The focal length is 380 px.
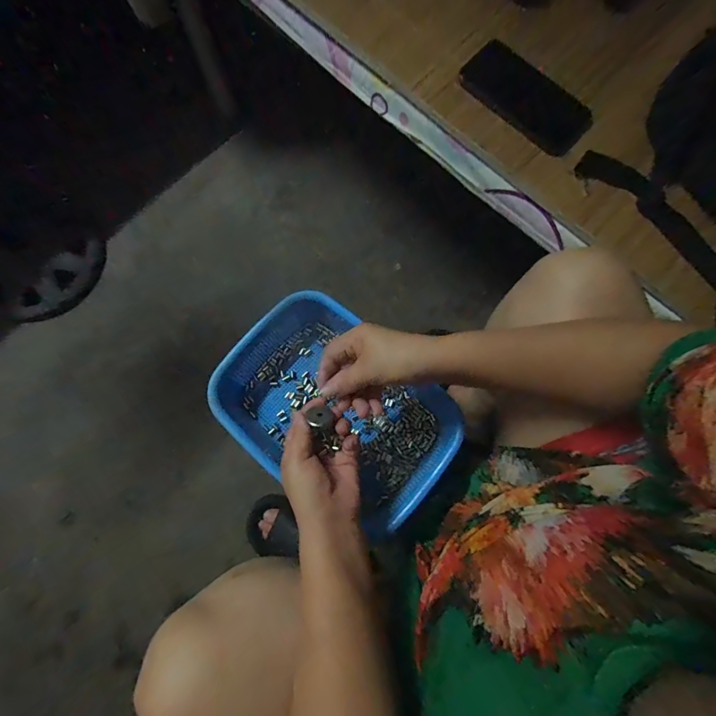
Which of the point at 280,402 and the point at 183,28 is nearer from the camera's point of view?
the point at 280,402

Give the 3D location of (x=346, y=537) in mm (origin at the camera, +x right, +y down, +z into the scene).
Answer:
(-11, 164, 345)

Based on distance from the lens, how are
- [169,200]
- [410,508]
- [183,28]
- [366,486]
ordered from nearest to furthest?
[410,508] < [366,486] < [183,28] < [169,200]

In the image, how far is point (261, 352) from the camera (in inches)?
21.15

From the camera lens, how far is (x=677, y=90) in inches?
17.76

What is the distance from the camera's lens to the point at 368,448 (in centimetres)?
50.6

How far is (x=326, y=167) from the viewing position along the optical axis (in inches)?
34.60

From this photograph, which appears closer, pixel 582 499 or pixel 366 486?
pixel 582 499

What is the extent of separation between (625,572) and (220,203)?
100.2cm

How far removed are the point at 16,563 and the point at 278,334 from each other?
82.1cm

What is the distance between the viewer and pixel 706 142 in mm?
461

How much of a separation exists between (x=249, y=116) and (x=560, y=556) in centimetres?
99.4

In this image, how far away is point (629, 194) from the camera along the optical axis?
1.468 feet

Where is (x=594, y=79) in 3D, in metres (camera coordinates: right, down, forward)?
(0.304, -0.357, 0.484)

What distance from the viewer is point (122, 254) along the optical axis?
870 millimetres

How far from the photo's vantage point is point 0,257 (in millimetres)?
781

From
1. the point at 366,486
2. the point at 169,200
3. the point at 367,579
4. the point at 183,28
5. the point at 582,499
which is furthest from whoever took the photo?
the point at 169,200

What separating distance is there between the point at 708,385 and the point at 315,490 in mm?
317

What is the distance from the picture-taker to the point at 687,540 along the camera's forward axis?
0.761ft

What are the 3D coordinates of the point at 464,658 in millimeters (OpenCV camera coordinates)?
(80, 226, 283)

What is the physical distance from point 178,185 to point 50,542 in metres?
0.849

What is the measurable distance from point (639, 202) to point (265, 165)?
0.777m
